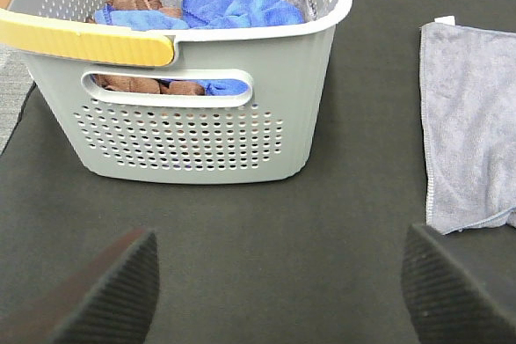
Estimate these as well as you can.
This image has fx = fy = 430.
[request] What's the distance from the claw tips to the yellow handle?
[a] 2172 millimetres [b] 1005 millimetres [c] 465 millimetres [d] 215 millimetres
[reply] d
